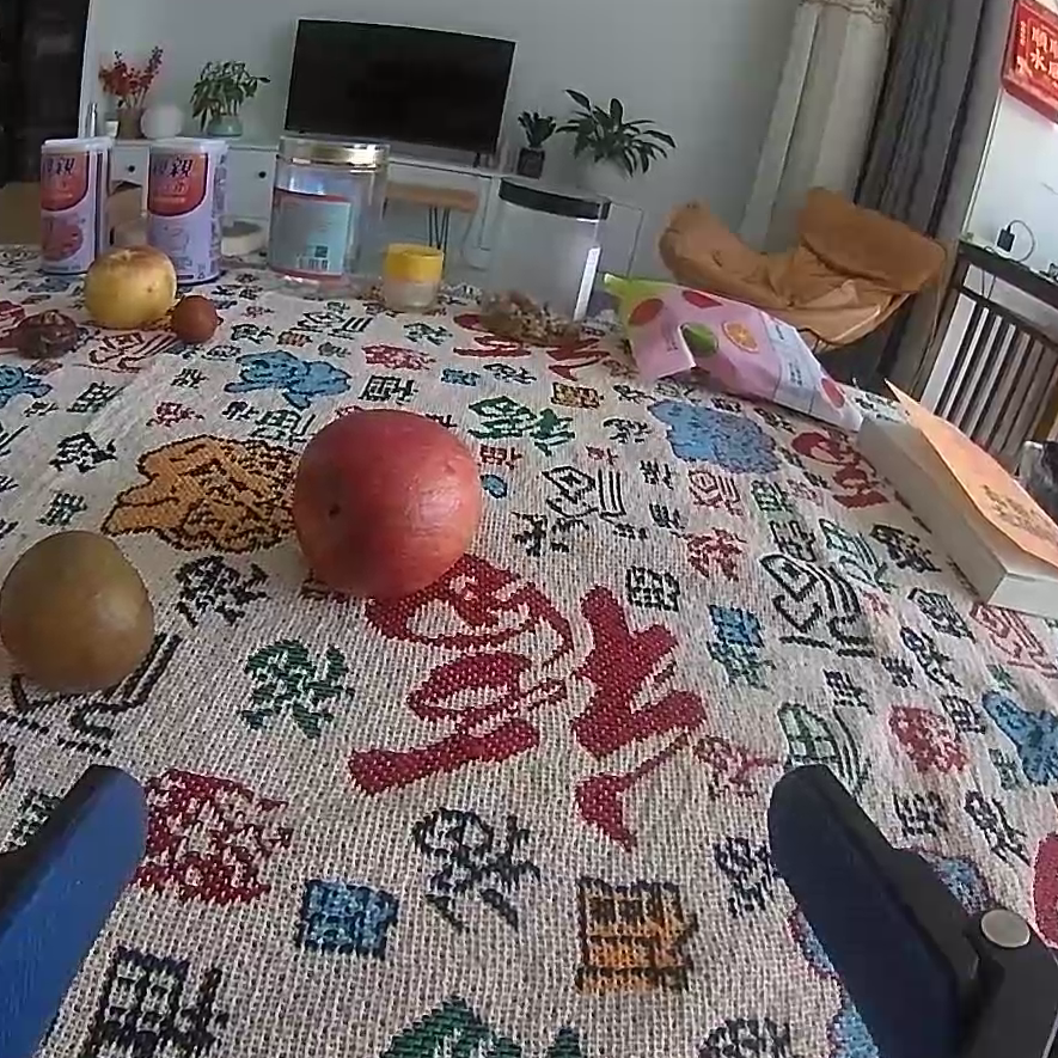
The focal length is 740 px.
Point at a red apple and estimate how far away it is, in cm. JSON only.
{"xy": [386, 502], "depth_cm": 22.7}
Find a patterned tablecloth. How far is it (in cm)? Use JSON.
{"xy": [503, 933], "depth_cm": 16.9}
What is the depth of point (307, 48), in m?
2.380
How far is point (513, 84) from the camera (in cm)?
244.3
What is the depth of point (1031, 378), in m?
1.491
